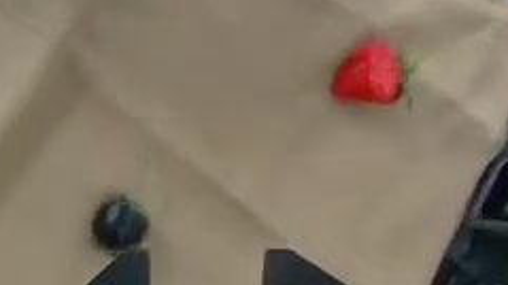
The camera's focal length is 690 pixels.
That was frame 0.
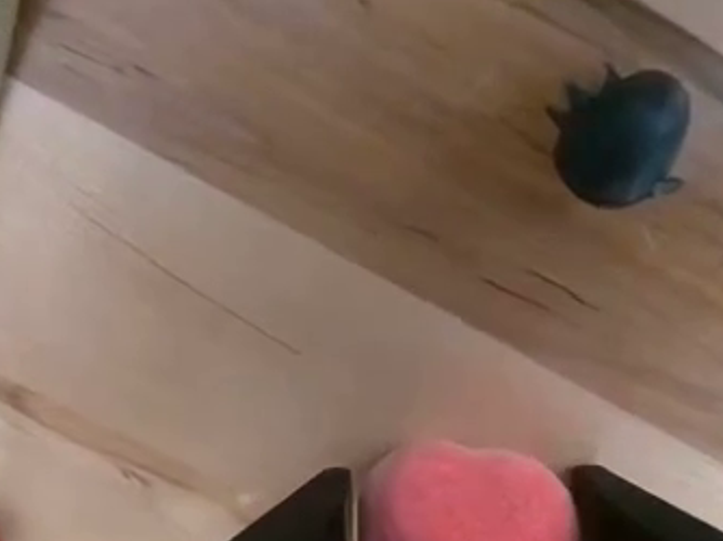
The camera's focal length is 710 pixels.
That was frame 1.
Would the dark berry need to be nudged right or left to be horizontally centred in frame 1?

Left

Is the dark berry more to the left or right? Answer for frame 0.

Left

